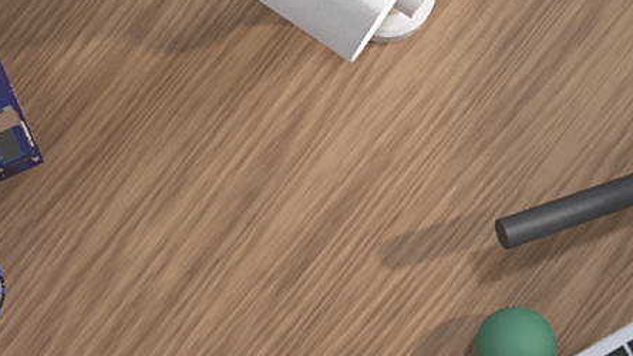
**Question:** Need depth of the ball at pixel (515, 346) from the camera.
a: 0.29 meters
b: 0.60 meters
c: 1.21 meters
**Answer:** c

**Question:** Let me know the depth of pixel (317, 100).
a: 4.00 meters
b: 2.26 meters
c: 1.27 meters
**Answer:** c

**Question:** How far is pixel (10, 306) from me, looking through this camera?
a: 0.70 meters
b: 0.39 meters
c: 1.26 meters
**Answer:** c

